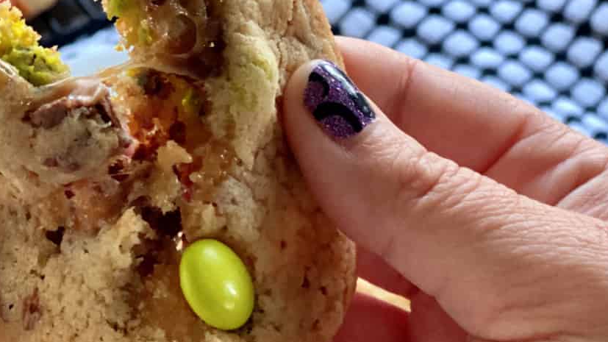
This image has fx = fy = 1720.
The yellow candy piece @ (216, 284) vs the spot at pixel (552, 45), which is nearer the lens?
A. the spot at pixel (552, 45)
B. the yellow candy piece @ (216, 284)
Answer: B
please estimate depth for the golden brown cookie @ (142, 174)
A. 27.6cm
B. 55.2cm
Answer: A
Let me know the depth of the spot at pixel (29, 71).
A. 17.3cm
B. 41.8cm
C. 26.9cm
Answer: C
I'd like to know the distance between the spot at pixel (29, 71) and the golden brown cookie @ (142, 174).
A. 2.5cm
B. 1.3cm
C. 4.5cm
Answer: A
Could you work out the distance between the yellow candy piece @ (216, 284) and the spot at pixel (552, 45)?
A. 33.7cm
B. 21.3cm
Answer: B
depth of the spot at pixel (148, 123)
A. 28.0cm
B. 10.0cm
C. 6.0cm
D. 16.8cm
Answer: A
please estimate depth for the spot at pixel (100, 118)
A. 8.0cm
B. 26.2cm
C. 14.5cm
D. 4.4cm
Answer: B
